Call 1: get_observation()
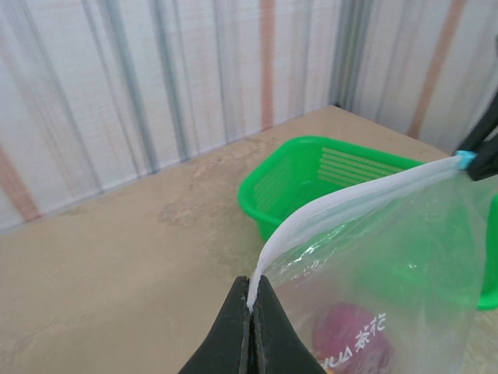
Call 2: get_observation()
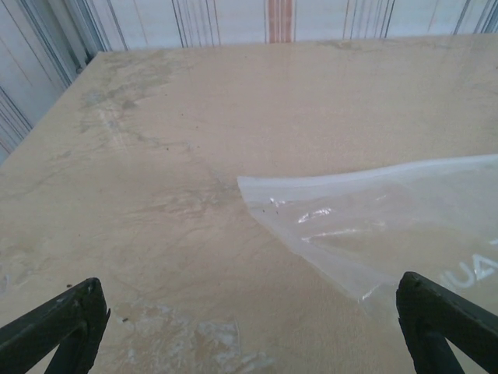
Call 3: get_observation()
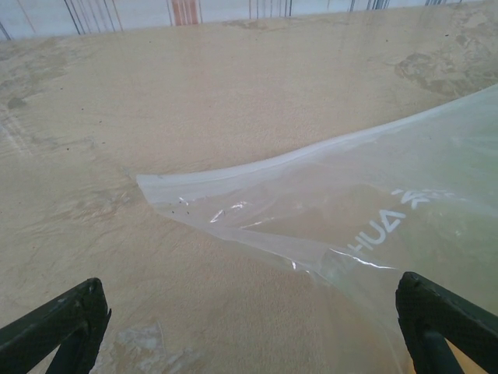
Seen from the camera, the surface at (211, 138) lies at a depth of 23.9 cm.
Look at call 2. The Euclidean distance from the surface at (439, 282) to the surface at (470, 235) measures 4.2 cm.
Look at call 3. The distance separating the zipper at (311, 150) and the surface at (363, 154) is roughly 3.8 cm.
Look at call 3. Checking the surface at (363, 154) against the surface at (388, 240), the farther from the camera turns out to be the surface at (363, 154).
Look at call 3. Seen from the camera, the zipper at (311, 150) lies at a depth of 22.8 cm.
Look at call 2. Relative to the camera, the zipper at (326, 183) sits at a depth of 22.1 cm.
